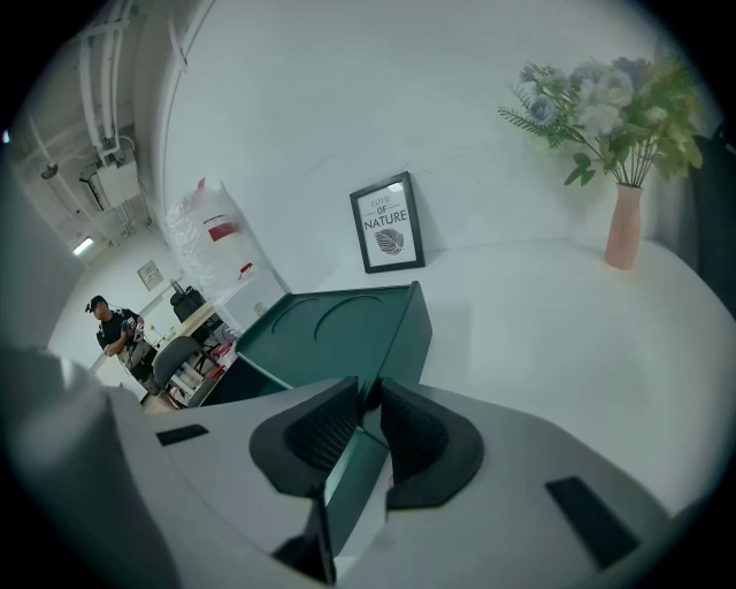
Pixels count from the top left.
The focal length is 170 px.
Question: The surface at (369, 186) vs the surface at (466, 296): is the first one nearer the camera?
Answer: no

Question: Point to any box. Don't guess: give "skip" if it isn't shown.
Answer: (339, 321)

